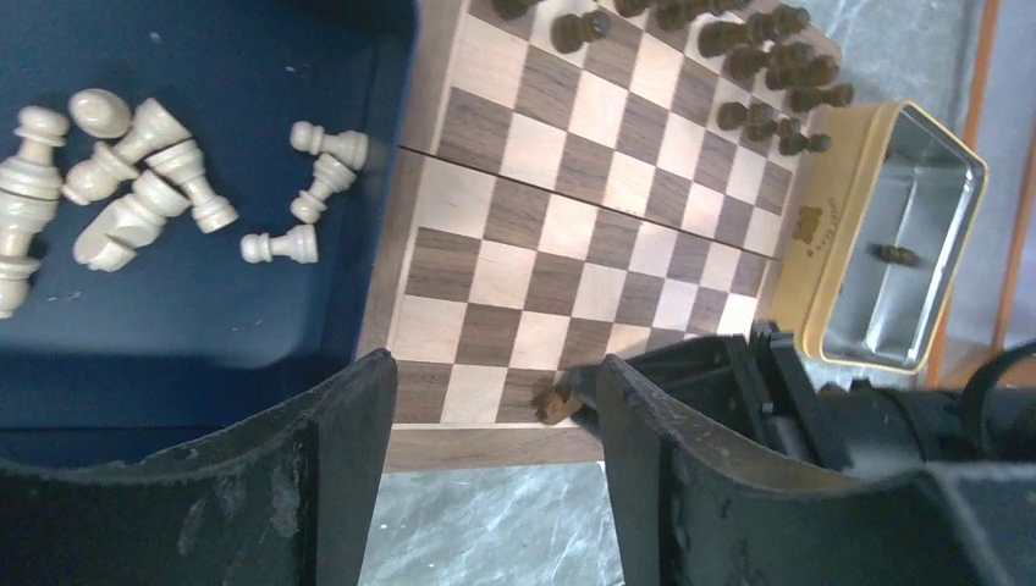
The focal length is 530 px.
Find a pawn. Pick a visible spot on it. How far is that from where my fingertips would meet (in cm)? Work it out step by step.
Where the fingertips would meet: at (495, 358), depth ~ 14.9 cm
Pawn: at (296, 244), depth ~ 20.9 cm
Forward = object depth - fingertip depth = 20.9 - 14.9 = 6.0 cm
Right of the fingertips ~ -8.1 cm
Down from the fingertips ~ -3.8 cm
Distance = sqrt(forward**2 + right**2 + down**2) = sqrt(6.0**2 + (-8.1)**2 + (-3.8)**2) = 10.8 cm
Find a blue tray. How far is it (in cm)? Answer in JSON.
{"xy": [156, 348], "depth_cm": 20.2}
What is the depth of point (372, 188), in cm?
19.3
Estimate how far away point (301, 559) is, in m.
0.08
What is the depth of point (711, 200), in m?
0.31
